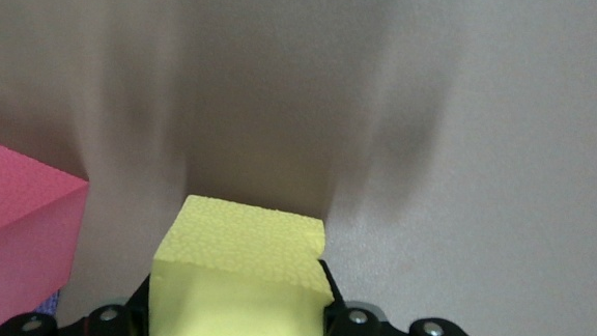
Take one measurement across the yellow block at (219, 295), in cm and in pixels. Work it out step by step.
Real size: about 5.3 cm
Endpoints: (150, 288), (322, 307)
Size in pixels = sqrt((322 - 150)^2 + (307 - 288)^2) = 173 px
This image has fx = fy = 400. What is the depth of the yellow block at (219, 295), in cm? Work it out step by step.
Depth = focal length * real size / size in pixels = 400 * 5.3 / 173 = 12.3 cm
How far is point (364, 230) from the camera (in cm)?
17.6
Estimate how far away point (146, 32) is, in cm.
17.4
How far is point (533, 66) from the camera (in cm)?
15.1
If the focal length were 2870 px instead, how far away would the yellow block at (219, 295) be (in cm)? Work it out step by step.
Depth = focal length * real size / size in pixels = 2870 * 5.3 / 173 = 87.9 cm
